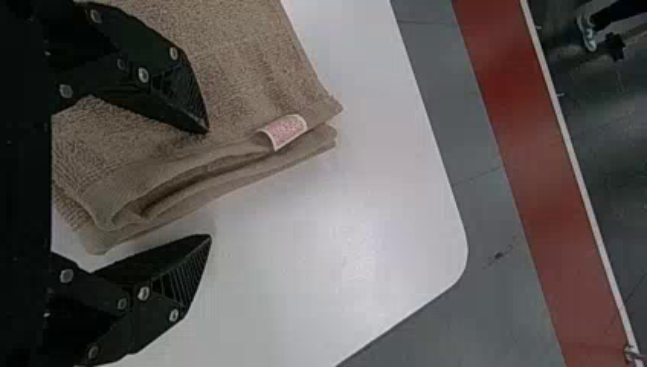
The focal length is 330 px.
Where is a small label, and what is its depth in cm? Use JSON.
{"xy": [289, 127], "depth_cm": 21.7}
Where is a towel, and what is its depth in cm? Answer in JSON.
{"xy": [141, 172], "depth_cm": 17.3}
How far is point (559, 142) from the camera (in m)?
2.268
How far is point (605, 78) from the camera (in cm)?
301.5
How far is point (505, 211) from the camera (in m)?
1.778
